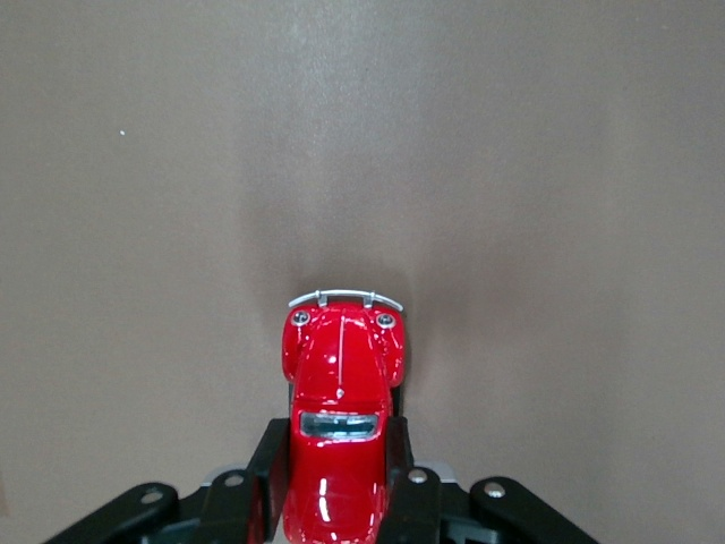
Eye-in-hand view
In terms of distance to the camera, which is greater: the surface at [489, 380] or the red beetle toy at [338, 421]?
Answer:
surface at [489, 380]
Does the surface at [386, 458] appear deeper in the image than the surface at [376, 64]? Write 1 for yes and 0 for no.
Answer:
0
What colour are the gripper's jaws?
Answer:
Black
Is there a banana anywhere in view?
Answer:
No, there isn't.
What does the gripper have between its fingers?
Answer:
A red toy car
